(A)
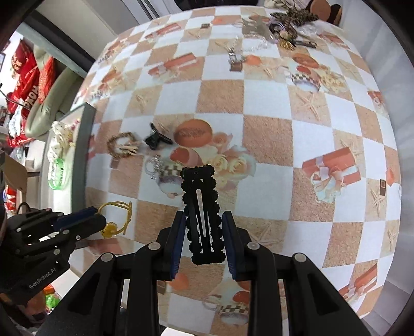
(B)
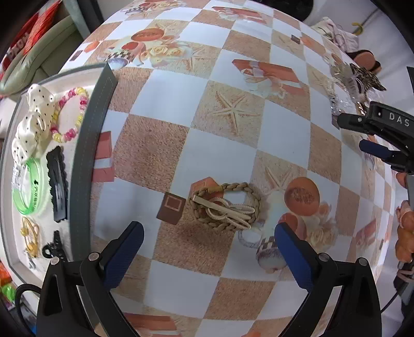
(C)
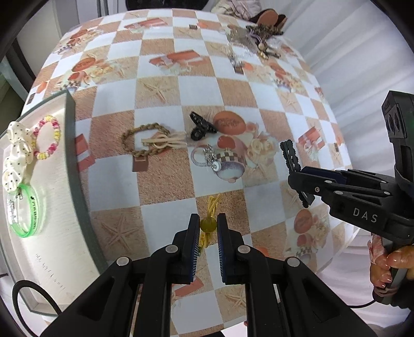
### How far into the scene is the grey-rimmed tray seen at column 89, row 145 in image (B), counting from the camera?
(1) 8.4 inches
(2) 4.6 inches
2

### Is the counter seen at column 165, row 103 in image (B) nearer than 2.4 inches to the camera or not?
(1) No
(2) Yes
1

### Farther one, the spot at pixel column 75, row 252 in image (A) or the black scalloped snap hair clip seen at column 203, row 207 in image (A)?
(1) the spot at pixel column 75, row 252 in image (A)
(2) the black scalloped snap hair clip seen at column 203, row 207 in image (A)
1

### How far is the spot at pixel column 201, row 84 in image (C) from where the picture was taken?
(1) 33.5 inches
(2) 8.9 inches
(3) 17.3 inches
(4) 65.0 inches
2

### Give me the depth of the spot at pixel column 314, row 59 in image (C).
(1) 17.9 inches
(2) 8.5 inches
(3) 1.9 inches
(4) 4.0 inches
1

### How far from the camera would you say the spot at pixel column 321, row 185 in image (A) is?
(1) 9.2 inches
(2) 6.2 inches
2

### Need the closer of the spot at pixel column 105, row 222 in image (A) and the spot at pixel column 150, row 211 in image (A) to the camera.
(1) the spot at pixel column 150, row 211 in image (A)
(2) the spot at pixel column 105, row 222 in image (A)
2

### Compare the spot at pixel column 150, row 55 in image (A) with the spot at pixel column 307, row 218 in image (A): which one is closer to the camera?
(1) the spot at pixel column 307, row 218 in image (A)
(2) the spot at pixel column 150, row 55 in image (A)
1

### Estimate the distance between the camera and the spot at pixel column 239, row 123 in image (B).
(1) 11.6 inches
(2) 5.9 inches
2

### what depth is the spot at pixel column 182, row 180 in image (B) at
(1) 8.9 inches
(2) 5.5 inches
2

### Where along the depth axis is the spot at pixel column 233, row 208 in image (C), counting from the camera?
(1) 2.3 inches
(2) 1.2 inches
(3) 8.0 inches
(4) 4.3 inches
3

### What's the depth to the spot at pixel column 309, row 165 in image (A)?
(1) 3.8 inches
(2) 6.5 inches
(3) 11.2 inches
2

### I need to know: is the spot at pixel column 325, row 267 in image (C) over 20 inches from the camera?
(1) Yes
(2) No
2

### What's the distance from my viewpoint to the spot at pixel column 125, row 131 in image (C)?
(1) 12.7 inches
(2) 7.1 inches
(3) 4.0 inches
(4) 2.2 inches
2

